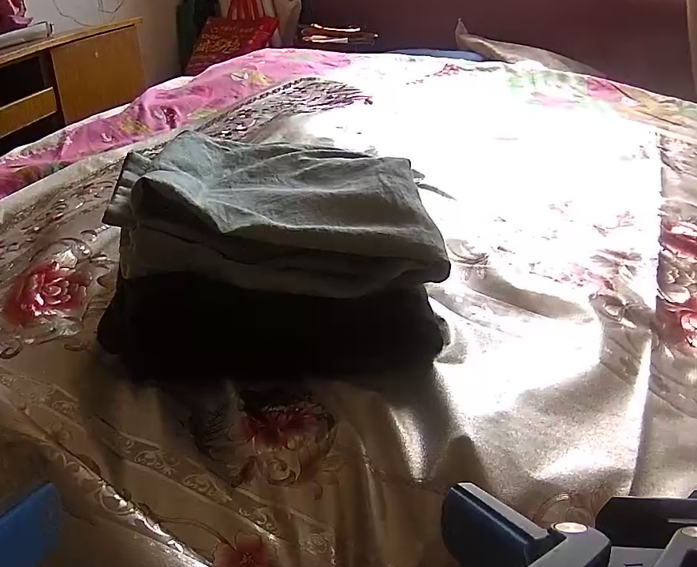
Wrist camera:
How far apart are the dark folded garment @ (269, 330) and the floral bedspread @ (598, 290) in real space, point to point, in inches? -> 10.2 inches
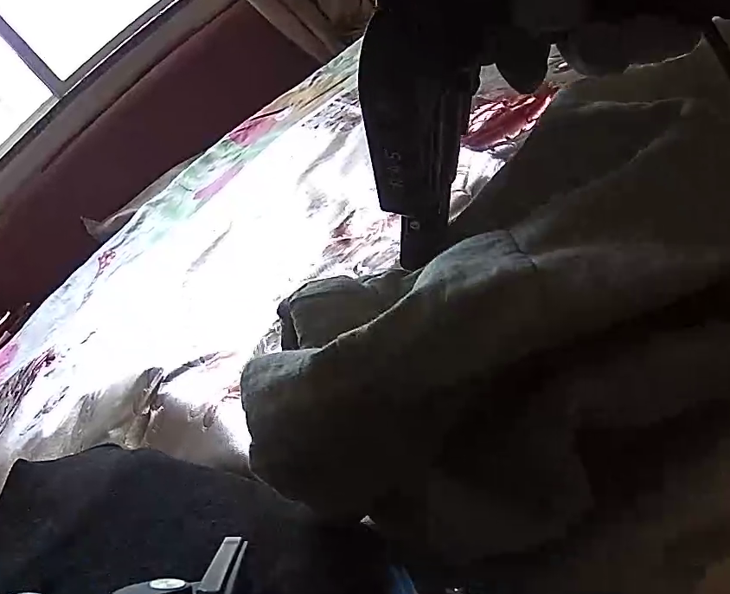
How far apart are the grey-green pants @ (605, 341) and point (602, 452) in real space, point to point, in inches? -> 1.2 inches
